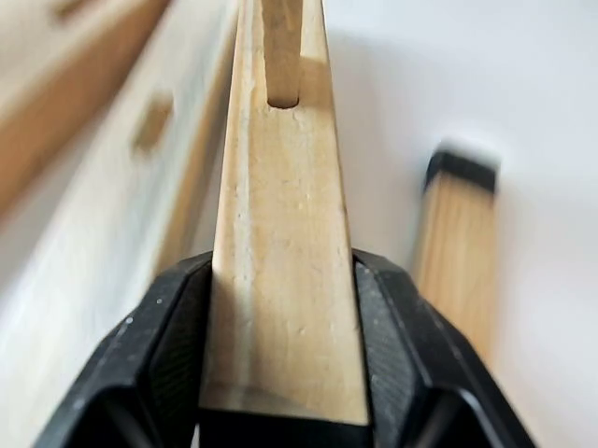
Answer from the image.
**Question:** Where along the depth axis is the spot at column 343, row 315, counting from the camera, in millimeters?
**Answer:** 73 millimeters

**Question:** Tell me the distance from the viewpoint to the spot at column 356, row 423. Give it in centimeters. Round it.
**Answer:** 6 centimeters

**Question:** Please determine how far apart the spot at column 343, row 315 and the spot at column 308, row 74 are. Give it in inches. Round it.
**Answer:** 4 inches

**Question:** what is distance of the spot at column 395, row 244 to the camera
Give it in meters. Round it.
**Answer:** 0.11 meters

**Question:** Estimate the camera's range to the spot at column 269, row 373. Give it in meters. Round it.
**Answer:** 0.07 meters

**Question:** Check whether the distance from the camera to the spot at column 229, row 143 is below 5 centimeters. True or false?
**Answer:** false

